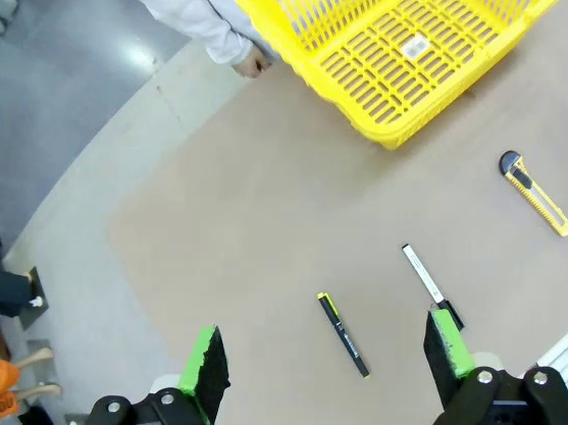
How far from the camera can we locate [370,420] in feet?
1.488

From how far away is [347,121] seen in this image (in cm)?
50.7

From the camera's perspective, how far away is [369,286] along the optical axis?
476mm

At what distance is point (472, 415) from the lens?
75mm

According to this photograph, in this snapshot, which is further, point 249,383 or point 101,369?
point 101,369

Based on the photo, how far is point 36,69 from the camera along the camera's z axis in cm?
213.4

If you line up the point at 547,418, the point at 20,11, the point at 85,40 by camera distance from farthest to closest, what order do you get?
the point at 20,11 > the point at 85,40 > the point at 547,418

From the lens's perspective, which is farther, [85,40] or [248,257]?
[85,40]

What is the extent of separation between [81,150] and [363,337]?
193.1 cm

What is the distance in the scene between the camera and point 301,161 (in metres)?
0.522

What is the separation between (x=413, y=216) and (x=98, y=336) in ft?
5.728

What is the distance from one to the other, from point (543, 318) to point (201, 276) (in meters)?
0.502

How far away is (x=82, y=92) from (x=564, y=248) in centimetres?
233.9

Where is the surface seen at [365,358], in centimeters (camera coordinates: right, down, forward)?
(11.0, 19.8, 46.7)

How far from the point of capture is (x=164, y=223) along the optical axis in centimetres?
58.1

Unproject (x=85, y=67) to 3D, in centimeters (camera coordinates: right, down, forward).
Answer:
(-124.3, -89.9, 195.0)

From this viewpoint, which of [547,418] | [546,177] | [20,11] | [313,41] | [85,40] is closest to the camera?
[547,418]

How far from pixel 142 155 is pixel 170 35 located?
2.254 feet

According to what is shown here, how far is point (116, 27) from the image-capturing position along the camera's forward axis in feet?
6.318

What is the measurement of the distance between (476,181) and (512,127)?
0.321 feet

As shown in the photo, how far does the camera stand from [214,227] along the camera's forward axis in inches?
21.77

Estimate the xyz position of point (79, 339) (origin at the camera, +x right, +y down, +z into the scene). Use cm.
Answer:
(-110.5, 67.8, 169.3)

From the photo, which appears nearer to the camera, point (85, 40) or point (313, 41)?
point (313, 41)
